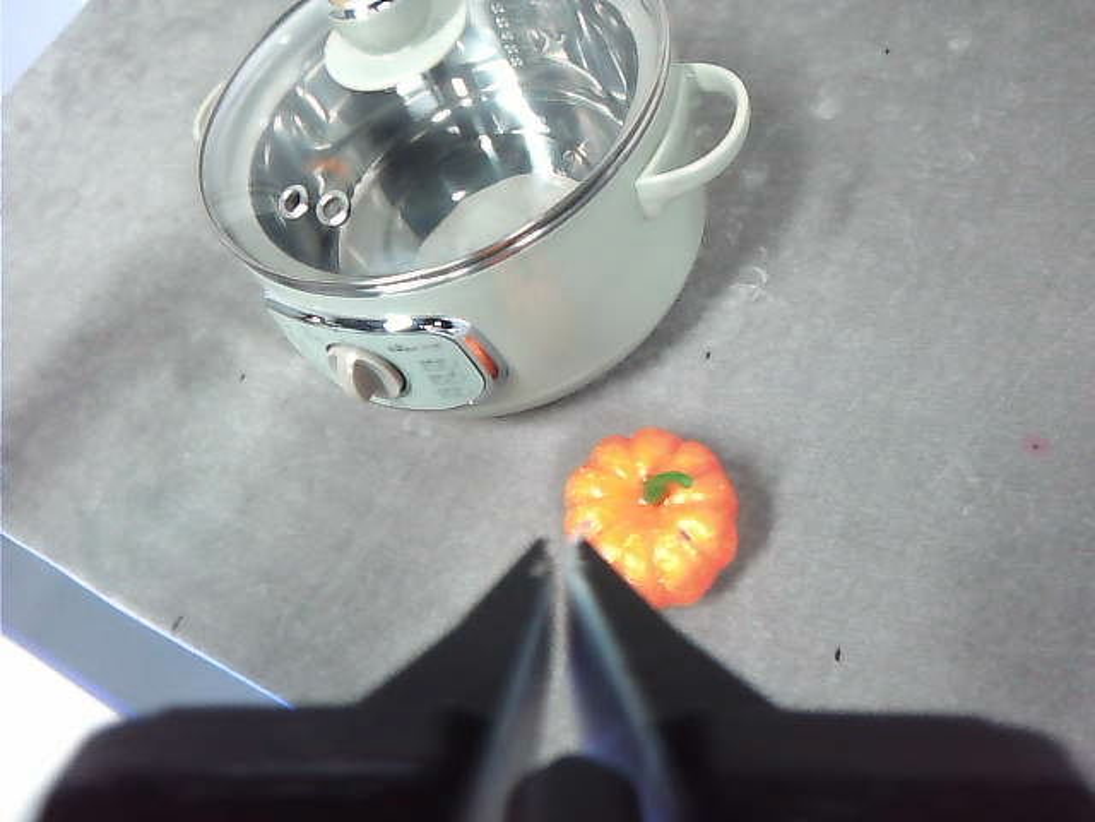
A ruler laid along the knob located at column 366, row 375 would read about four centimetres.
